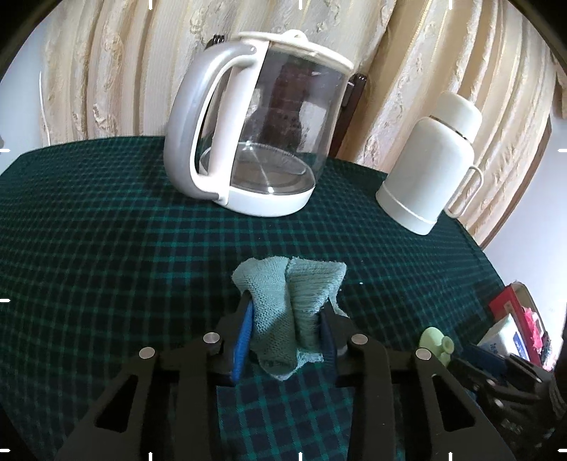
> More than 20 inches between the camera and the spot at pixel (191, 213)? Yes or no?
No.
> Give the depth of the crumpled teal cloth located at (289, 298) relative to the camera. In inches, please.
Seen from the camera, the crumpled teal cloth located at (289, 298) lies at a depth of 4.7 inches.
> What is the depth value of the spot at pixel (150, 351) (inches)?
The distance between the lens and the spot at pixel (150, 351) is 2.5 inches.
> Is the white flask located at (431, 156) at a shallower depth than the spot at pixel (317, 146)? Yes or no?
No.
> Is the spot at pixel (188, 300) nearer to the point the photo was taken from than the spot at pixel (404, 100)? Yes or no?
Yes.
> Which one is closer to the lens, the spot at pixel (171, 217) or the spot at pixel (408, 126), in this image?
Comparing the spot at pixel (171, 217) and the spot at pixel (408, 126), the smaller distance from the camera belongs to the spot at pixel (171, 217).
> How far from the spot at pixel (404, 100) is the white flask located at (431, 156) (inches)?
The distance of the white flask located at (431, 156) from the spot at pixel (404, 100) is about 17.2 inches.
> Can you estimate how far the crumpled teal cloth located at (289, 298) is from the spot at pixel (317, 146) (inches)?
The actual distance between the spot at pixel (317, 146) and the crumpled teal cloth located at (289, 298) is close to 6.6 inches.
